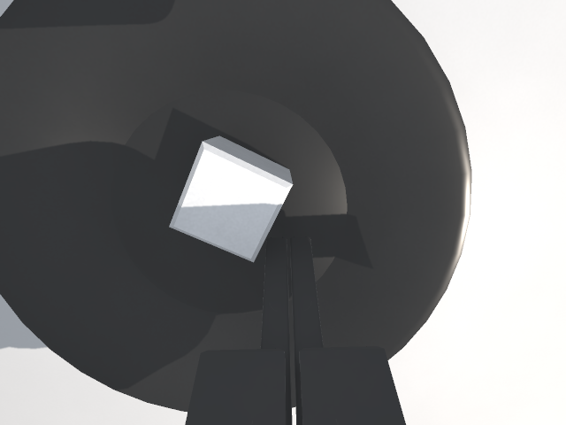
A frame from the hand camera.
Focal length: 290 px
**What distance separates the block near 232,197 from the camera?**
2.8 inches

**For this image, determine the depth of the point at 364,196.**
3.7 inches

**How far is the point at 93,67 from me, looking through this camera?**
3.0 inches

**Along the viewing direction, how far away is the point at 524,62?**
3.5 inches

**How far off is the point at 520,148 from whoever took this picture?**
3.8 inches

